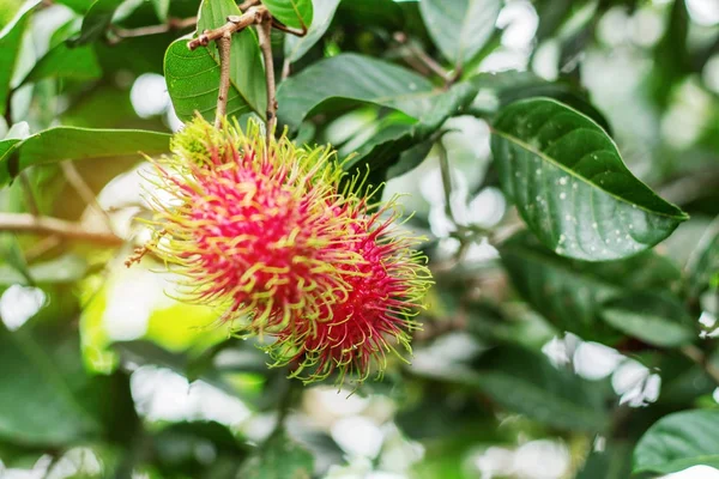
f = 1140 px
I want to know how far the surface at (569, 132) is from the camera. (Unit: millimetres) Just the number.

384

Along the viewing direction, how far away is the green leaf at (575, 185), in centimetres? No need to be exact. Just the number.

38

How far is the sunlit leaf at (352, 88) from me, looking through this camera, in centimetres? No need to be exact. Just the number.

39

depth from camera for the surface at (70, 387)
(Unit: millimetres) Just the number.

536

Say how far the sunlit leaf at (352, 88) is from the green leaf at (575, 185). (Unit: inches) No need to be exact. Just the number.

3

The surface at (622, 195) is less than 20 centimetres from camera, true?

no

